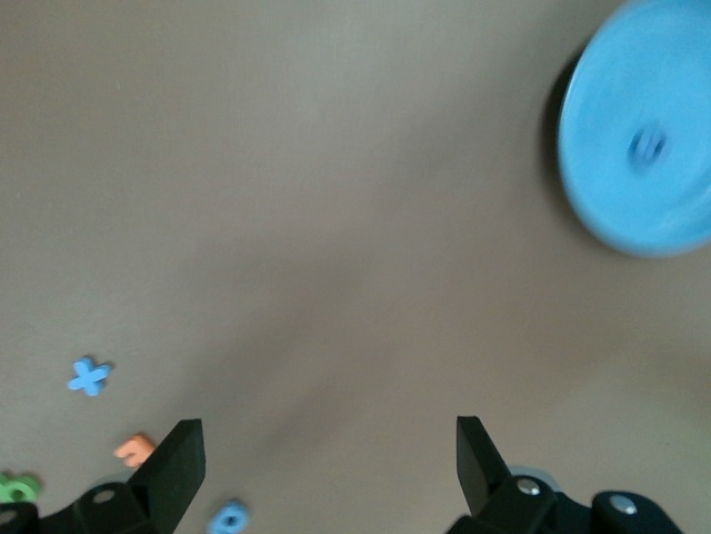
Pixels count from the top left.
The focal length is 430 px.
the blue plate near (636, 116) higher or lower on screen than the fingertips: higher
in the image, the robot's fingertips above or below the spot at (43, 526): above
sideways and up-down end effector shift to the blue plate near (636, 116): 24.0cm right, then 16.2cm up
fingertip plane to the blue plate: 20.2cm
